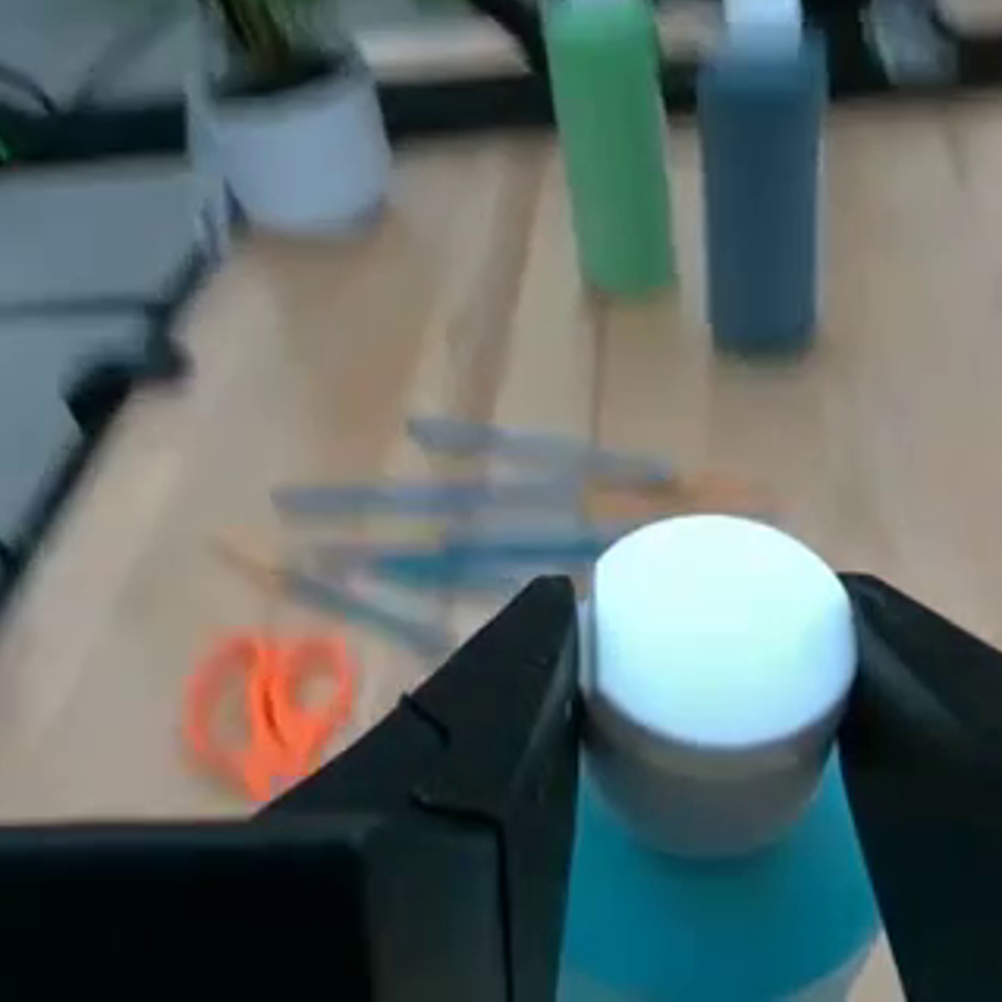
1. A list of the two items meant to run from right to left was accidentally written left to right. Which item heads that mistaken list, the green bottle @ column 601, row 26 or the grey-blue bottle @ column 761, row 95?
The green bottle
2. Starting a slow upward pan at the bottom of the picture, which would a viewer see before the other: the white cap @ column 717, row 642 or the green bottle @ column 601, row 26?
The white cap
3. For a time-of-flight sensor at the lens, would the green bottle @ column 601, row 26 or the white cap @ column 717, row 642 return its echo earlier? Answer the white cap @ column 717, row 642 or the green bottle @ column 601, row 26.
The white cap
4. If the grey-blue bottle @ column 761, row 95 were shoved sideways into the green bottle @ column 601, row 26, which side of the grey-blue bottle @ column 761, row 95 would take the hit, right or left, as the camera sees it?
Left
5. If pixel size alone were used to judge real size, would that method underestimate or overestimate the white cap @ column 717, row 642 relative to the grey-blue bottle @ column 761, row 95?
Overestimate
